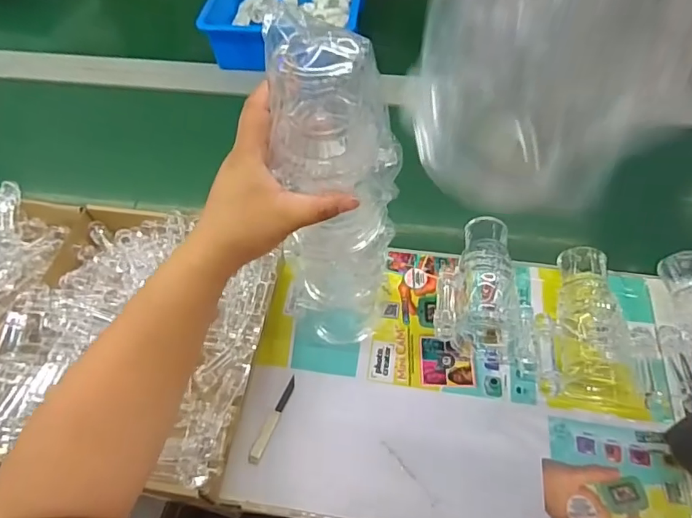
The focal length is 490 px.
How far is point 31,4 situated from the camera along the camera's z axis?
1279 millimetres

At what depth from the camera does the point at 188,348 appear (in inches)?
13.33

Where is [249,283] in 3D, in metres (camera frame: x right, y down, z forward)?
(-0.112, 0.028, 0.567)

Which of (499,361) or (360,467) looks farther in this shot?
(499,361)

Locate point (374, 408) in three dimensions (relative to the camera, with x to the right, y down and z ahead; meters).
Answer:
(0.032, 0.167, 0.545)

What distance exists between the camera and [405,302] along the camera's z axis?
0.616 meters

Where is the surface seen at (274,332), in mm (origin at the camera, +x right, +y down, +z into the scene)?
(-88, 91, 597)

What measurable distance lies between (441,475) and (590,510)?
14.8 cm

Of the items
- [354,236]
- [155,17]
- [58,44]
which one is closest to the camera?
[354,236]

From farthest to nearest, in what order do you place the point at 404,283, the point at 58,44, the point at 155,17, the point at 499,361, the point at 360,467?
the point at 155,17, the point at 58,44, the point at 404,283, the point at 499,361, the point at 360,467

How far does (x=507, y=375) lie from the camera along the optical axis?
0.559m

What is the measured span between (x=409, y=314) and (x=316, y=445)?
19.1 cm

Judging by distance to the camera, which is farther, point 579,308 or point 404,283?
point 404,283

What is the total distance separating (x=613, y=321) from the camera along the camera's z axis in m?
0.536

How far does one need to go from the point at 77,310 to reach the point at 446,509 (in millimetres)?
459

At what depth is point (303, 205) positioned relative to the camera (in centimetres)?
34.0

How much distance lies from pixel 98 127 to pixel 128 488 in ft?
2.855

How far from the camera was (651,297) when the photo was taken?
59.7 cm

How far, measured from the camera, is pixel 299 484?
0.508 metres

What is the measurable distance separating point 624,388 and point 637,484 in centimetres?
9.5

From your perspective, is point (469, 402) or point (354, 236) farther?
point (469, 402)

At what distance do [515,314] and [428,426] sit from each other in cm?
16.4

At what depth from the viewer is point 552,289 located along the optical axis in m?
0.625
